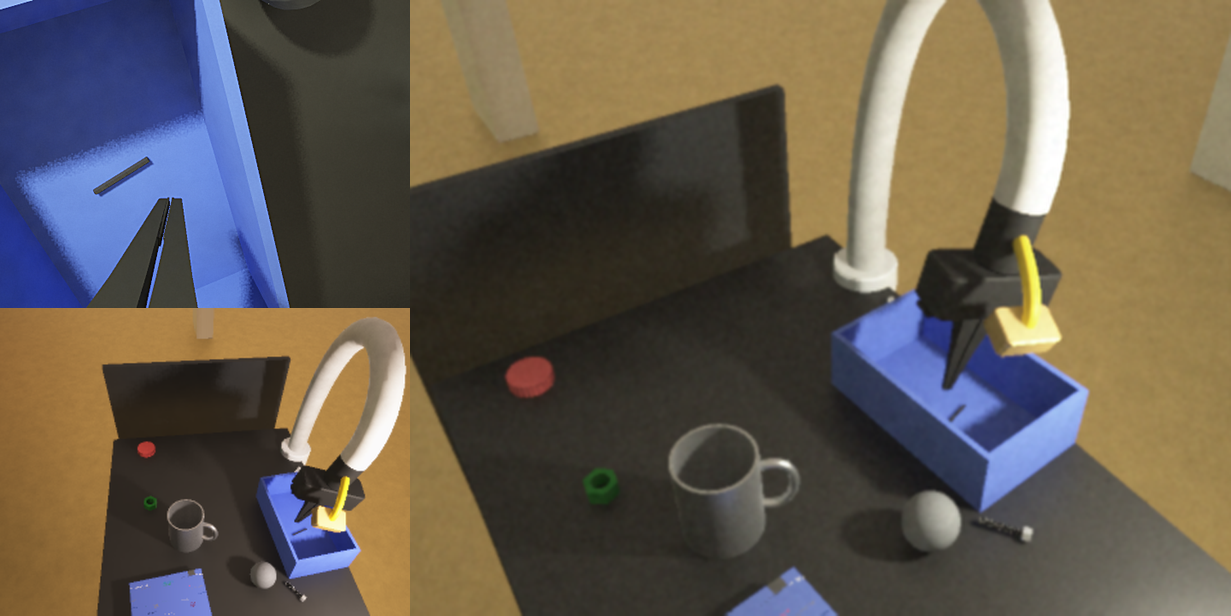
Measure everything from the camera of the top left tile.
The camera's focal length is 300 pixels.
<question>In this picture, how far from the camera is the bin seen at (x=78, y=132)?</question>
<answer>Measured from the camera, the bin seen at (x=78, y=132) is 7.6 in away.</answer>
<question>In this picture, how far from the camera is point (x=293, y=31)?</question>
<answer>Measured from the camera, point (x=293, y=31) is 8.1 in away.</answer>
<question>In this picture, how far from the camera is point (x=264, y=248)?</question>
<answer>Measured from the camera, point (x=264, y=248) is 6.4 in away.</answer>
